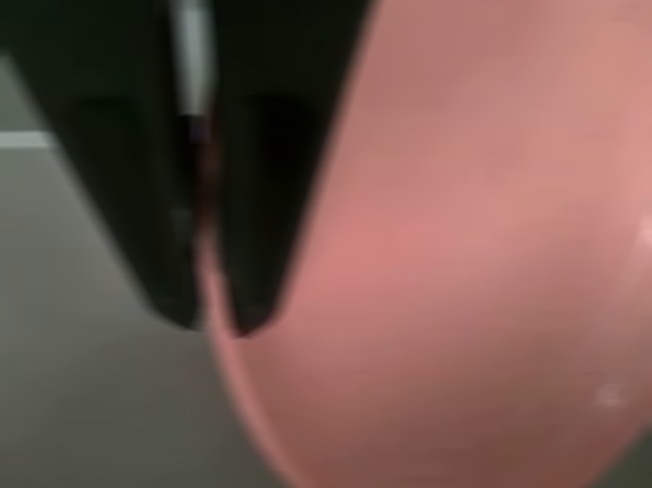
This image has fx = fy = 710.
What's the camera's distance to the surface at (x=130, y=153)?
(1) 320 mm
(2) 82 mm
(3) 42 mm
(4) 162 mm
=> (2) 82 mm
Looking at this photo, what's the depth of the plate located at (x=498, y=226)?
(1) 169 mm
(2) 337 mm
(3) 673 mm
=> (1) 169 mm
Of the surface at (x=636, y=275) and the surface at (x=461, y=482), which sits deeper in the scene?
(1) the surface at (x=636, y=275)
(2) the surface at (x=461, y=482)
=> (1) the surface at (x=636, y=275)
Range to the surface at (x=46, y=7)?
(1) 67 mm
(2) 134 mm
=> (1) 67 mm
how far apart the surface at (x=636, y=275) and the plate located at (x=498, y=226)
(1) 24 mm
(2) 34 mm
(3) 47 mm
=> (3) 47 mm
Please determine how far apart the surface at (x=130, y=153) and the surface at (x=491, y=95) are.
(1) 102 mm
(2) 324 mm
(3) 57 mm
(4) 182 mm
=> (1) 102 mm
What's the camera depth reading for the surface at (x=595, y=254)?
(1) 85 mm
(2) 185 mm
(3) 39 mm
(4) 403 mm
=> (2) 185 mm
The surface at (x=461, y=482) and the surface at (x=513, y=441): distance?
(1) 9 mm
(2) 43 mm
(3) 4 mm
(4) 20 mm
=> (4) 20 mm
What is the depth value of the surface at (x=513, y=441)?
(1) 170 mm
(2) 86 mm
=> (1) 170 mm
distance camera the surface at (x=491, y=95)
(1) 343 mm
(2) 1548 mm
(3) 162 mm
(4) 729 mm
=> (3) 162 mm
